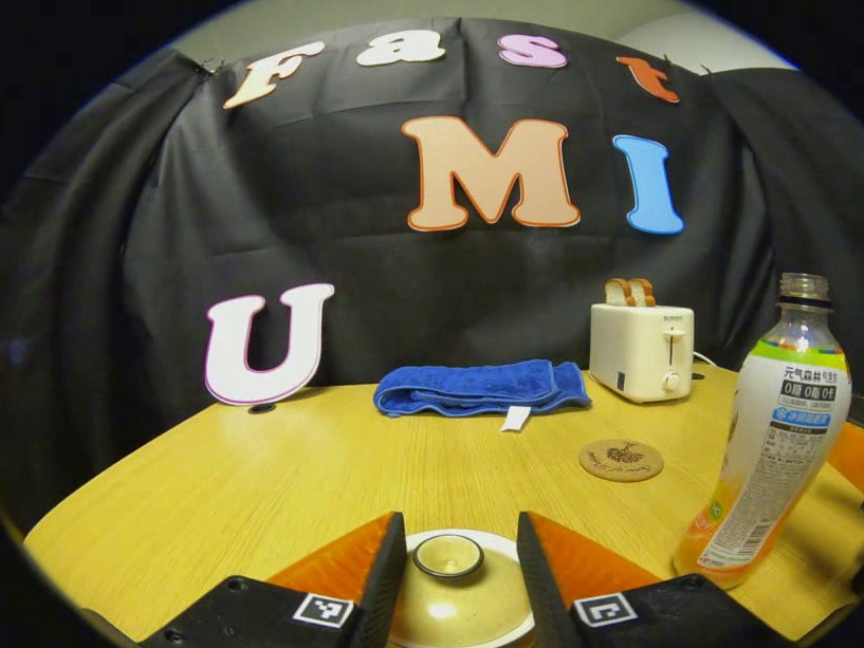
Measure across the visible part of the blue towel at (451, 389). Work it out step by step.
Real size ~ 33.5 cm
Endpoints: (374, 392), (583, 384)
Apparent size = sqrt((583 - 374)**2 + (392 - 384)**2) = 209 px
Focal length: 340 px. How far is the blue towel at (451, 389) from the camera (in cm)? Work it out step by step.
Depth = focal length * real size / apparent size = 340 * 33.5 / 209 = 54.5 cm
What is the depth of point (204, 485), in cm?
25.6
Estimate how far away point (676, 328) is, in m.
0.393
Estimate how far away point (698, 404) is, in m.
0.415
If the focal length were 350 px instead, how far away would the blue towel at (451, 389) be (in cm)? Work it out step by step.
Depth = focal length * real size / apparent size = 350 * 33.5 / 209 = 56.1 cm
